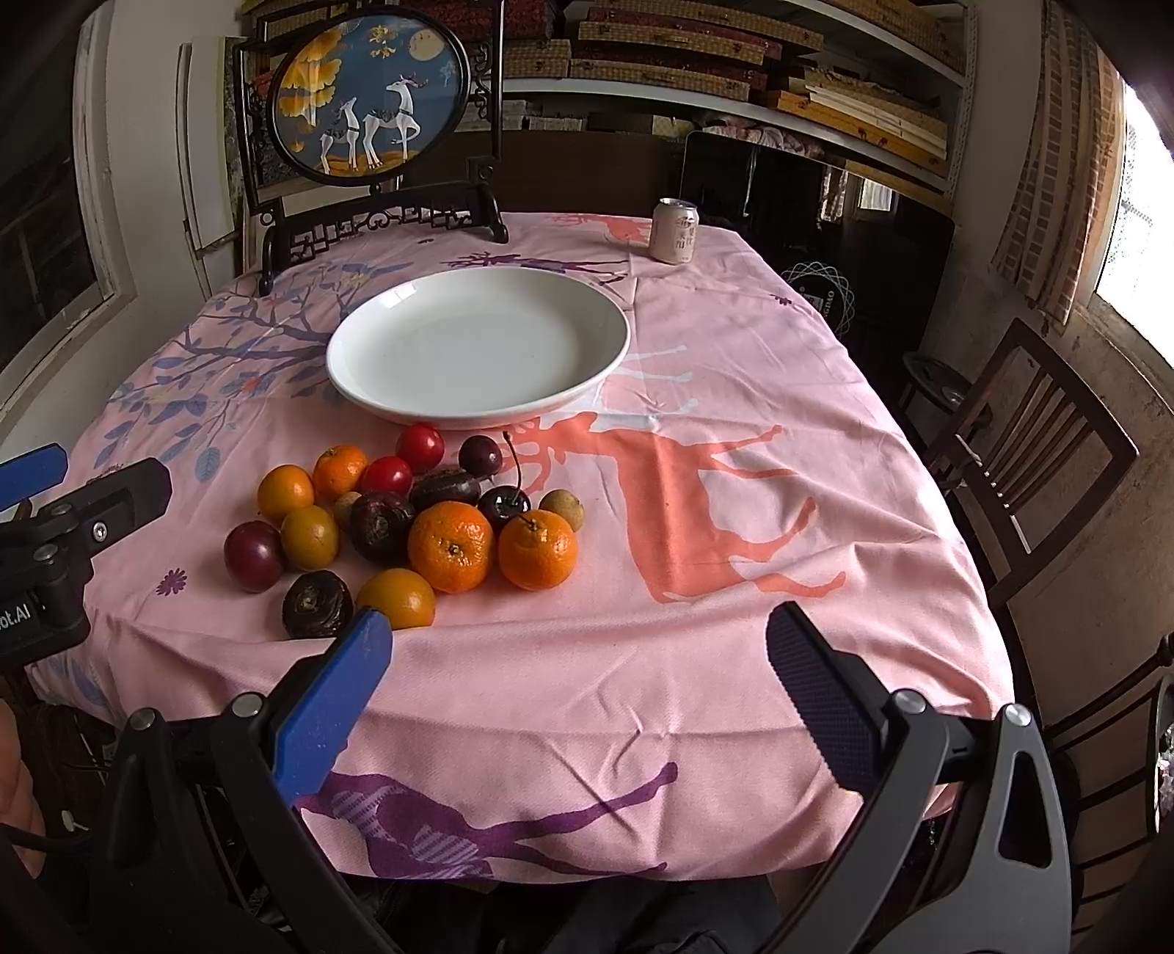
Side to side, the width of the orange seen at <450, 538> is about 4.2 centimeters.
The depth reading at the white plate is 37.3 centimeters.
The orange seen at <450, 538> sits 20.7 centimeters from the camera.
